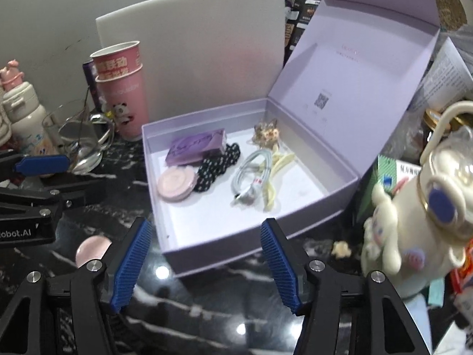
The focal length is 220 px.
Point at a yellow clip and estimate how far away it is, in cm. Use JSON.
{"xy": [270, 196], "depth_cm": 26.1}
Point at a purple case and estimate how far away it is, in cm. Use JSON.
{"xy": [195, 146], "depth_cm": 32.2}
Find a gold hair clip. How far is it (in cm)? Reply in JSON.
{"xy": [266, 132], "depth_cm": 34.2}
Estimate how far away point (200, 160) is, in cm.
33.6
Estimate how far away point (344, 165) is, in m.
0.225
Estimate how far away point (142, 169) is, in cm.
34.5
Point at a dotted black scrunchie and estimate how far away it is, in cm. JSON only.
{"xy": [216, 165], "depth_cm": 29.6}
